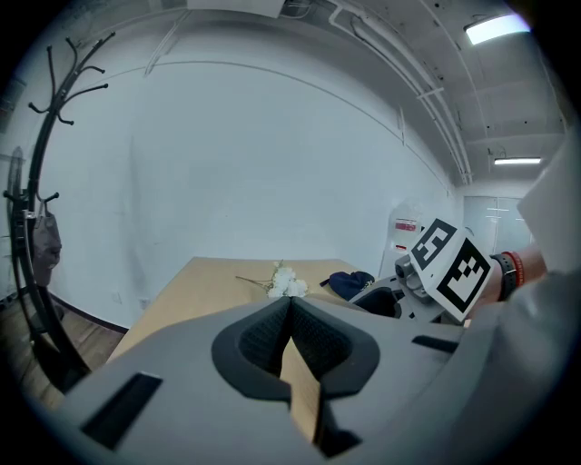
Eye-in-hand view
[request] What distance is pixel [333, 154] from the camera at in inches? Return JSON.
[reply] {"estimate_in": 39.0}
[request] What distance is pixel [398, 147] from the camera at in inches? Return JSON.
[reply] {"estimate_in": 52.0}
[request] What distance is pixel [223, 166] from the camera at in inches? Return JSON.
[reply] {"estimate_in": 29.0}
